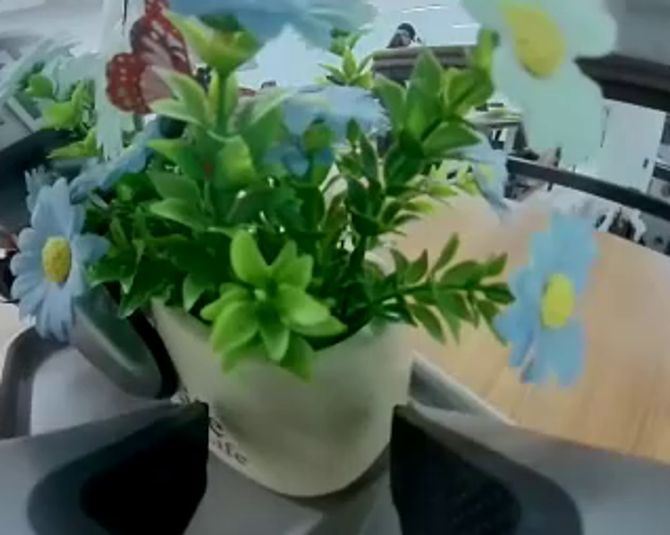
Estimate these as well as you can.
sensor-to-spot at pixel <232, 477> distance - 124mm
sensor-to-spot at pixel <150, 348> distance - 114mm
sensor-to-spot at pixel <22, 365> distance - 150mm
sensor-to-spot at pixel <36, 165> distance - 103mm
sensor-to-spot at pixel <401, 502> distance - 84mm
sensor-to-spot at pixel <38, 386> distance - 146mm
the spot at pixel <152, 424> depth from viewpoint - 70mm
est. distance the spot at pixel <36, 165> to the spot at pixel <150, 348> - 99mm
